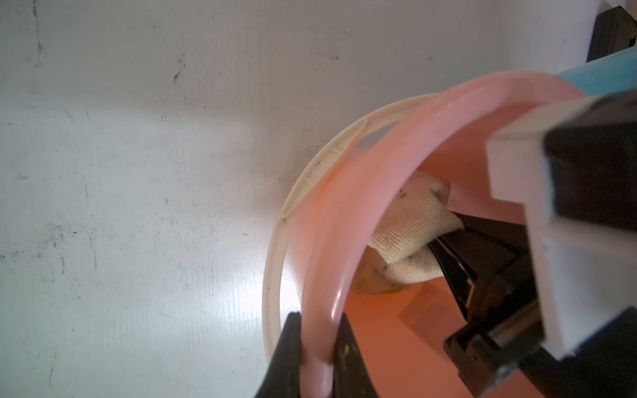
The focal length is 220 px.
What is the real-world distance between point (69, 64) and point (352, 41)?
0.26m

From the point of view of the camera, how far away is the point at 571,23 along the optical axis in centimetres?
38.7

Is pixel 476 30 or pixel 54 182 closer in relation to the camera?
pixel 54 182

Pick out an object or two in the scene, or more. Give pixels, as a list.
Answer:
- cloth (410, 238)

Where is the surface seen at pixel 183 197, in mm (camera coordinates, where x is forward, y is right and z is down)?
(216, -130, 0)

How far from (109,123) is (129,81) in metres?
0.04

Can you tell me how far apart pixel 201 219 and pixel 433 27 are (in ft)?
1.19

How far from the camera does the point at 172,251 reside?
0.714 ft

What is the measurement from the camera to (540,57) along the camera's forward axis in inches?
14.53

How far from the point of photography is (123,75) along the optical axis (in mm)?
190

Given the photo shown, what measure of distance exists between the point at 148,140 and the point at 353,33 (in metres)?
0.24

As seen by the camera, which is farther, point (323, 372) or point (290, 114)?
point (290, 114)

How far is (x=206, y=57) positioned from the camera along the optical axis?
209 mm

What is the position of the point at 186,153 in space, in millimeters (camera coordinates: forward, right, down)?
(212, -125, -40)

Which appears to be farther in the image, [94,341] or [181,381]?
[181,381]

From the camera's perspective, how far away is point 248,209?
0.24 meters

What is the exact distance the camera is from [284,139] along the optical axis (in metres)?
0.24

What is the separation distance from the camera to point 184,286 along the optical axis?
0.23 m
